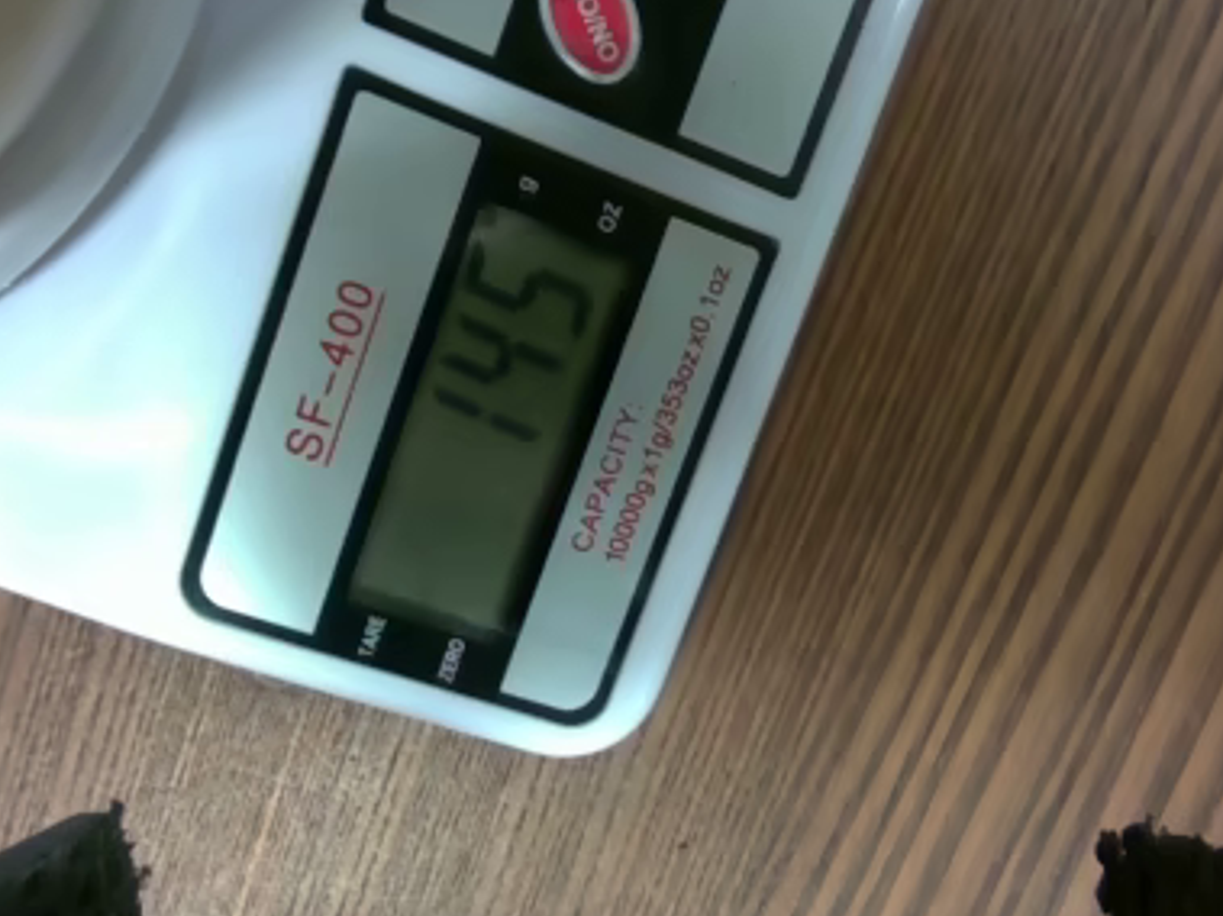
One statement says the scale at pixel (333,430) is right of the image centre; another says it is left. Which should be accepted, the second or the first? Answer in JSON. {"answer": "the second"}
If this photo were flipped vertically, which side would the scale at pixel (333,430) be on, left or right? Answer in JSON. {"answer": "left"}
